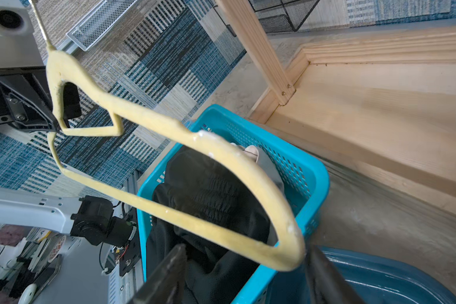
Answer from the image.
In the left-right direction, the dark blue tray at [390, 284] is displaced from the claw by six inches to the right.
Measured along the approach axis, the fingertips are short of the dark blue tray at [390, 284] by two inches.
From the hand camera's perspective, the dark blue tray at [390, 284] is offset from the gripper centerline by five inches down.
